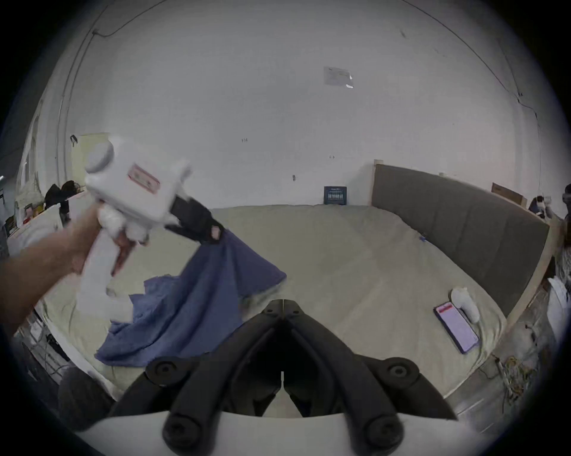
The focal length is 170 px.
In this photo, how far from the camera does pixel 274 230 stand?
0.75 m

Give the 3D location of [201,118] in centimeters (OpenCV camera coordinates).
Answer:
(-60.0, -78.9, 95.0)

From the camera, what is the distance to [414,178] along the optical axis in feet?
2.14

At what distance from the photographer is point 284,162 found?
43.53 inches

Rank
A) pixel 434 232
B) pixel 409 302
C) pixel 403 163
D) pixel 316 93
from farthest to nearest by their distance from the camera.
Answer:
1. pixel 403 163
2. pixel 316 93
3. pixel 434 232
4. pixel 409 302

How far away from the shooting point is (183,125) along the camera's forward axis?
0.96 metres

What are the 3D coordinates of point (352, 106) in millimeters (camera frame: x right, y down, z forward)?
(477, -869, 937)

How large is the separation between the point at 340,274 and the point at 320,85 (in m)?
1.20

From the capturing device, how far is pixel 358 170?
1129 mm

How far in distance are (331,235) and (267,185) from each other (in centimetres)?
66.2

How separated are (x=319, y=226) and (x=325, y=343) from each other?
735mm

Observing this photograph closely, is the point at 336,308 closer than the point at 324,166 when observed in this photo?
Yes

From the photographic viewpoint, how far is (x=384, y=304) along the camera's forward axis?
0.34 meters

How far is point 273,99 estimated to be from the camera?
36.43 inches

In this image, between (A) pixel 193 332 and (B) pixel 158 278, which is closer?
(A) pixel 193 332

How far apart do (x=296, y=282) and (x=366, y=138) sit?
1139 mm

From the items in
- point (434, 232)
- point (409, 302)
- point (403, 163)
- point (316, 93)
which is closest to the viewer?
point (409, 302)

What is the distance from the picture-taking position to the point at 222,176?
3.698 ft

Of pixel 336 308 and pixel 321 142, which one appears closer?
pixel 336 308

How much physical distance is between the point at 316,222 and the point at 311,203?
1.386 feet

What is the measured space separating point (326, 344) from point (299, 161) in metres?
1.17

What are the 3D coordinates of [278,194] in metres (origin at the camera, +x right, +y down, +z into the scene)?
(-0.052, -0.240, 1.191)

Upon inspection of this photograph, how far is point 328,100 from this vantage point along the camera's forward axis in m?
0.93
